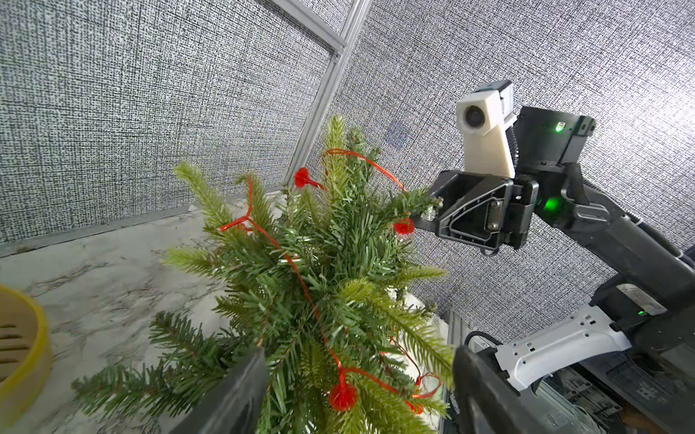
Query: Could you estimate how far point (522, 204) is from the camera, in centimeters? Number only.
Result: 22.5
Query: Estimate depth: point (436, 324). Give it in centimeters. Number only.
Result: 73.2
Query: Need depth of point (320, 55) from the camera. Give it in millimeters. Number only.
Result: 716
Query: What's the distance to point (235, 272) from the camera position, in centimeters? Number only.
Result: 18.6
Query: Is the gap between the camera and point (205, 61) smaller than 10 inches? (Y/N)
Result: N.
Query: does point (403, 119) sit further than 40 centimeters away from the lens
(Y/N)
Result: Y.
